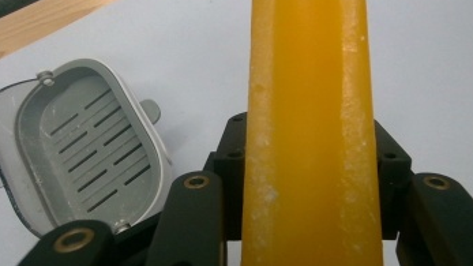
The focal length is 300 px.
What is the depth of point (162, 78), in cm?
26.0
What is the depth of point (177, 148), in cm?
24.2
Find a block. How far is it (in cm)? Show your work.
Pixel: (312, 143)
Edge pixels: (247, 143), (375, 143)
Size in pixels = 375 - 247 = 128 px
Real size ~ 3.3 cm
Depth = focal length * real size / size in pixels = 300 * 3.3 / 128 = 7.7 cm
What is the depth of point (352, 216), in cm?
7.0
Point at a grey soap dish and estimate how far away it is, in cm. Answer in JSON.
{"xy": [79, 150], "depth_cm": 20.6}
